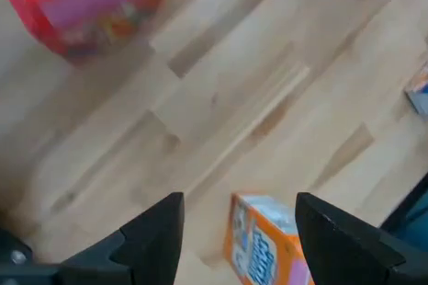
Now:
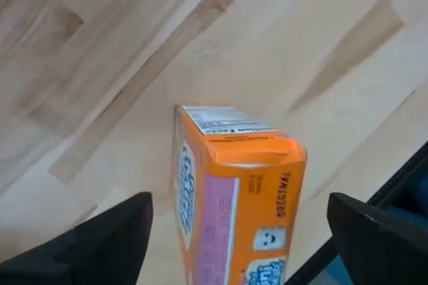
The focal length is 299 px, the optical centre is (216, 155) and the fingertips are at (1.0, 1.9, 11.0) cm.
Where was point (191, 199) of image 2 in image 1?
[269, 268]
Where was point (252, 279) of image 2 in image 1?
out of view
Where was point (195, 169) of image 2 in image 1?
[276, 251]
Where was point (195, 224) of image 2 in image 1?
[275, 284]
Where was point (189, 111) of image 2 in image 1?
[254, 205]
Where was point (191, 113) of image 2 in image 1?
[257, 208]
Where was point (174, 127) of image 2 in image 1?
[233, 210]
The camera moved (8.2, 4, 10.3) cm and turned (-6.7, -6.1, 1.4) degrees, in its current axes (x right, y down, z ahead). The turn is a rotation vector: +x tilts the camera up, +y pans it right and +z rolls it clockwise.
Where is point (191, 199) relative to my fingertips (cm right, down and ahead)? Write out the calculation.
Same point in image 1: (269, 268)
Lens distortion: small
With the camera's turn undone = (269, 268) rotated by (6.7, 6.1, -1.4) degrees = (302, 230)
Disparity in x = 302 − 191 = 111 px
Pixels from centre = 302 − 216 = 86 px
Depth = (focal length × move right − pixels from centre × move ahead) ÷ disparity = (299 × 8.2 − 86 × 10.3) ÷ 111 = (2451.8 − 885.8) ÷ 111 = 1566 ÷ 111 = 14.1 cm
Right of the camera = (x − centre x) × depth ÷ focal length = (191 − 216) × 14.1 ÷ 299 = -1.2 cm
Down from the camera = (y − centre y) × depth ÷ focal length = (199 − 155) × 14.1 ÷ 299 = 2.1 cm
From the fingertips = (right, down, depth) − fingertips = (-1.2, 2.1, 14.1) − (1.0, 1.9, 11.0) = (-2.2, 0.2, 3.1) cm
Between the fingers? no
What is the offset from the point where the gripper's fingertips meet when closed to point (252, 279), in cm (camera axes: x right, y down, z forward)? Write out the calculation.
Same point in image 1: out of view, so can't triangulate
Depth by eye ≈ 12.5 cm
Right of the camera = (x − centre x) × depth ÷ focal length = (252 − 216) × 12.5 ÷ 299 = 1.5 cm
Down from the camera = (y − centre y) × depth ÷ focal length = (279 − 155) × 12.5 ÷ 299 = 5.2 cm
From the fingertips = (right, down, depth) − fingertips = (1.5, 5.2, 12.5) − (1.0, 1.9, 11.0) = (0.5, 3.3, 1.5) cm
Between the fingers? no
